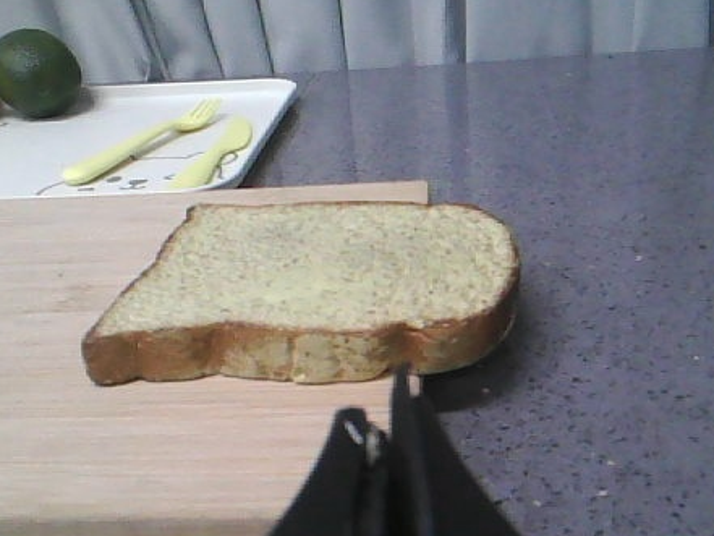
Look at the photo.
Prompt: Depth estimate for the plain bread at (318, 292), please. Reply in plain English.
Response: Looking through the camera, the plain bread at (318, 292) is about 0.275 m away.

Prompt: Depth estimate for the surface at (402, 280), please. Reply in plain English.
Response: Looking through the camera, the surface at (402, 280) is about 0.277 m away.

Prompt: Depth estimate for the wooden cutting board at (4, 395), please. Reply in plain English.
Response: Looking through the camera, the wooden cutting board at (4, 395) is about 0.268 m away.

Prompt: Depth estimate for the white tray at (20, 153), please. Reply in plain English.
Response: Looking through the camera, the white tray at (20, 153) is about 0.568 m away.

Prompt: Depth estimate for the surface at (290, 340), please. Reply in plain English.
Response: Looking through the camera, the surface at (290, 340) is about 0.254 m away.

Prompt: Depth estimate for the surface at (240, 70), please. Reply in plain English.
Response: Looking through the camera, the surface at (240, 70) is about 0.762 m away.

